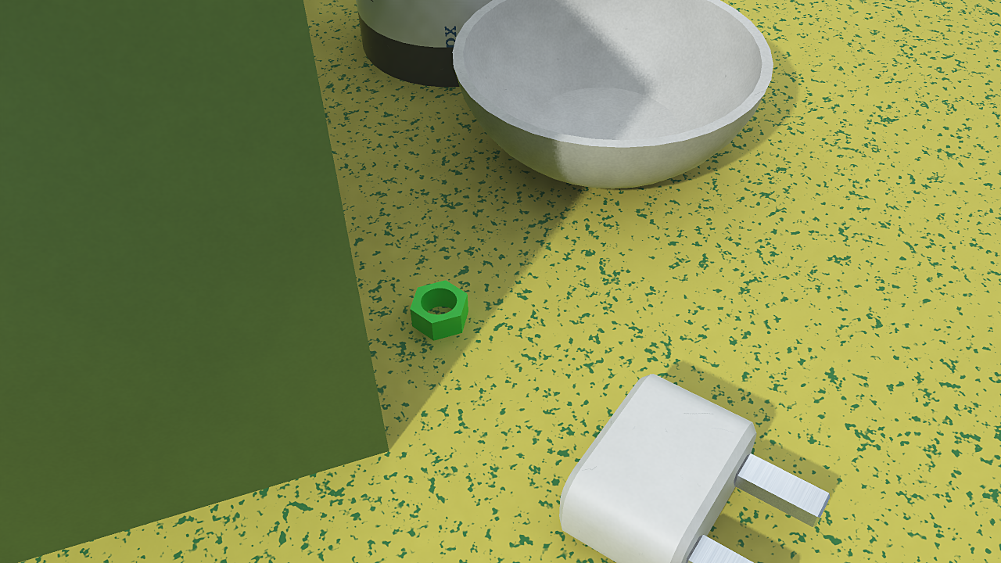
Input: At what distance from the camera does the bowl at [611, 84] appear? Reply in plain English.
Output: The bowl at [611, 84] lies at roughly 29.2 cm from the camera.
Input: Quick check: how far is the point at [529, 245] from the charger at [672, 479]? Reply in plain English.
Output: From the point at [529, 245] to the charger at [672, 479] it is 9.2 cm.
Input: Say whether the nut at [437, 299] is located less than 15 cm from the camera that shot this.
Output: no
Input: I'd like to know the distance between the bowl at [611, 84] and the nut at [437, 299]. Reply in plain English.
Output: distance from the bowl at [611, 84] to the nut at [437, 299] is roughly 10.6 cm
Input: In three-dimensional space, how far apart are the point at [184, 482] and the point at [57, 59]? Reply in plain English.
Output: From the point at [184, 482] to the point at [57, 59] it is 9.7 cm.
